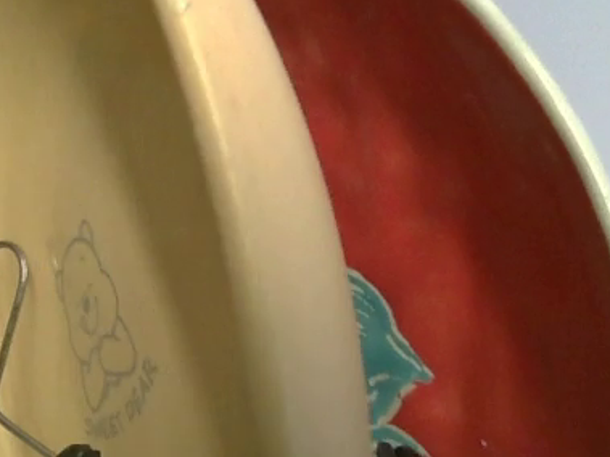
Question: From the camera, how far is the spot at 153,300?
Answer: I'd estimate 5 in.

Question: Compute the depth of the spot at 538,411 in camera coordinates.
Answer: Somewhere near 6 in.

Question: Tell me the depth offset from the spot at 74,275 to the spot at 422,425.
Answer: By about 1 in.

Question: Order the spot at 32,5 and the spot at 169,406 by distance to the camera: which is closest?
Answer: The spot at 169,406 is nearer the lens.

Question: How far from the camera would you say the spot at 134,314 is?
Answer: The camera is 5 in from the spot at 134,314.

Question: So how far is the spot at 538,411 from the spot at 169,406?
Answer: I get 3 in.

